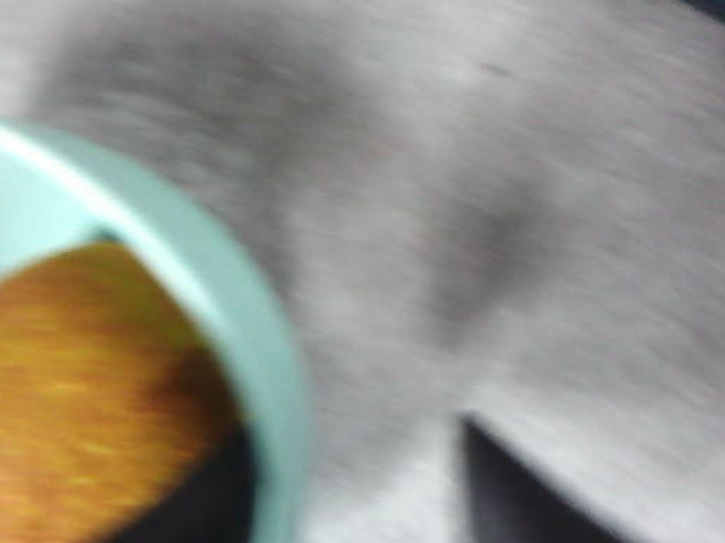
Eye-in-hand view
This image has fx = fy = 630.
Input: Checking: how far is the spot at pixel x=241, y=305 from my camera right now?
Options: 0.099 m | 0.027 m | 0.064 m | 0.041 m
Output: 0.099 m
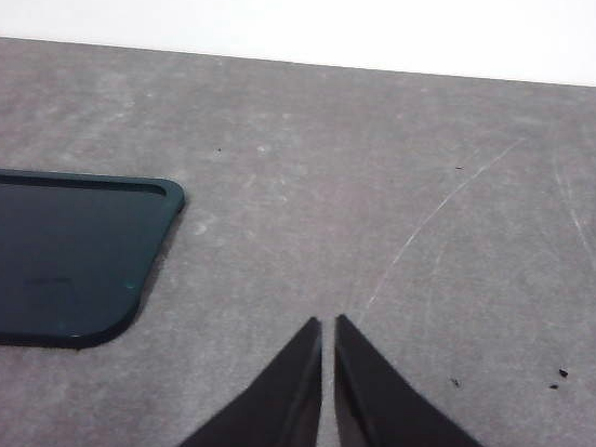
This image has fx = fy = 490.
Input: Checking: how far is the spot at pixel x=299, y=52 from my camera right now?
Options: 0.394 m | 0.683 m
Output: 0.683 m
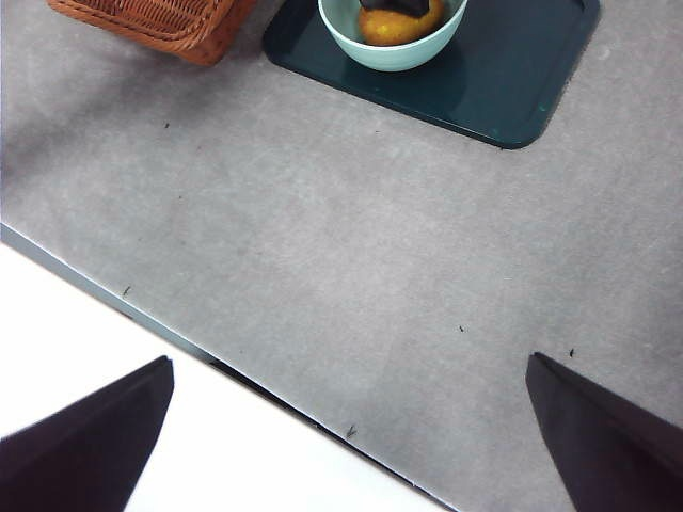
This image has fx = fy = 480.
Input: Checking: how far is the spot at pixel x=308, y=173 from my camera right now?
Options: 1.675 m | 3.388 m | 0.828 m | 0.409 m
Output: 0.409 m
